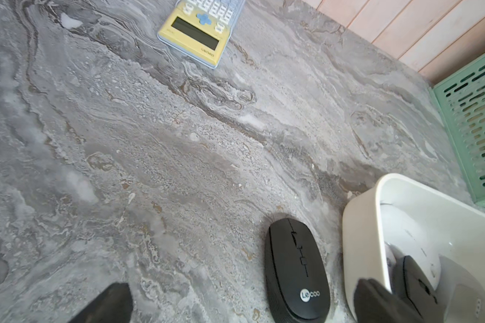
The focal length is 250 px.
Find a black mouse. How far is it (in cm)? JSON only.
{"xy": [294, 270], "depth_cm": 22.3}
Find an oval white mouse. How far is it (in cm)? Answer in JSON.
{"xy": [402, 232], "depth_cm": 31.0}
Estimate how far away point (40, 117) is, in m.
0.218
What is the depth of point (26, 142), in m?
0.206
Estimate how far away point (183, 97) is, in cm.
28.7
